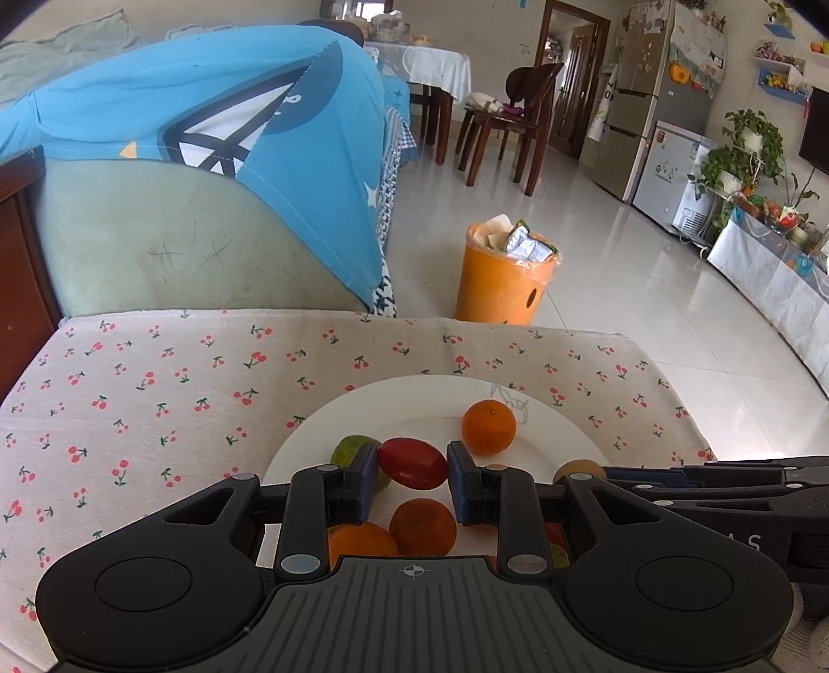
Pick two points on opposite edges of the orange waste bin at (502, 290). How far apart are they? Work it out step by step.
Actual size: about 17.5 cm
Edges: (462, 270), (549, 283)
Apparent size = sqrt((549 - 462)^2 + (283 - 270)^2) = 88 px
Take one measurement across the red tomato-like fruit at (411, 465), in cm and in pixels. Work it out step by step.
Actual size: about 1.8 cm
Edges: (405, 485), (420, 440)
Apparent size = sqrt((420 - 405)^2 + (485 - 440)^2) = 47 px
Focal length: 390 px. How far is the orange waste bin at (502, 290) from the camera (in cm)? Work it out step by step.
Depth = focal length * actual size / apparent size = 390 * 17.5 / 88 = 77.6 cm
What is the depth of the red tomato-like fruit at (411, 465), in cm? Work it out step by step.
Depth = focal length * actual size / apparent size = 390 * 1.8 / 47 = 14.9 cm
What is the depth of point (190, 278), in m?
0.27
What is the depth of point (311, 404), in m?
0.25
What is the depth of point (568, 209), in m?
1.95
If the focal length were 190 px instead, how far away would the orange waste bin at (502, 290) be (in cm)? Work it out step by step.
Depth = focal length * actual size / apparent size = 190 * 17.5 / 88 = 37.8 cm
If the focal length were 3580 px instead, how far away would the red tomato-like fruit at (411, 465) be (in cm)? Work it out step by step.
Depth = focal length * actual size / apparent size = 3580 * 1.8 / 47 = 137.1 cm
